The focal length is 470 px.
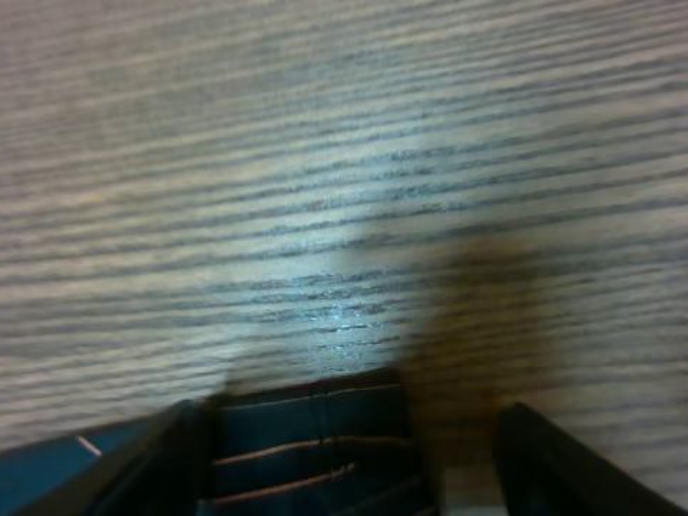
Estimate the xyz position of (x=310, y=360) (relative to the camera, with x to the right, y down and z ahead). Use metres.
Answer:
(-0.008, 0.023, 0.106)

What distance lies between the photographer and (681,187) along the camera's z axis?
0.313 feet

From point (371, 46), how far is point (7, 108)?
94 millimetres

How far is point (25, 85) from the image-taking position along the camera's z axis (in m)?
0.12

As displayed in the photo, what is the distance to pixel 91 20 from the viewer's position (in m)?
0.12

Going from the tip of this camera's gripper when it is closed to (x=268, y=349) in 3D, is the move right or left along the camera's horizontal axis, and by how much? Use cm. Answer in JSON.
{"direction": "left", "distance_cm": 1.8}

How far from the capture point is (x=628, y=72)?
0.10 m

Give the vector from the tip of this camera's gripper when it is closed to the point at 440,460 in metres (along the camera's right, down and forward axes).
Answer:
(0.020, 0.010, 0.006)

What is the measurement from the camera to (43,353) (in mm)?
115

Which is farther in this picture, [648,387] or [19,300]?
[19,300]

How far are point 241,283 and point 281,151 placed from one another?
1.26 inches

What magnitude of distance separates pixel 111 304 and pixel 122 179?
0.03 m

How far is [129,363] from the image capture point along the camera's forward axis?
0.11 metres

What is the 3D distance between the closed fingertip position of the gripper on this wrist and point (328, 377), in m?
0.01

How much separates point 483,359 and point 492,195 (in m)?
0.04

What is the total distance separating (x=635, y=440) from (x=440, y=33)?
0.10 meters

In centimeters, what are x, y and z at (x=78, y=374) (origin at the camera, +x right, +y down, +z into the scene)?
(-6.5, 2.9, 11.4)

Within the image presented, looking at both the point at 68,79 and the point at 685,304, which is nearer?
the point at 685,304

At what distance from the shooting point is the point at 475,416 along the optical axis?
0.10m

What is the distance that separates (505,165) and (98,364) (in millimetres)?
106

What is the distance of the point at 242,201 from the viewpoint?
109 mm

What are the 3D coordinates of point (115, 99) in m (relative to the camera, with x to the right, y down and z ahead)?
(-0.056, -0.039, 0.114)

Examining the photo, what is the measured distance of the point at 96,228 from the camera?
114 mm

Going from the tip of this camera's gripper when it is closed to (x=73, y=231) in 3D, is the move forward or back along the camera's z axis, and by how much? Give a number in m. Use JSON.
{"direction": "forward", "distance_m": 0.020}
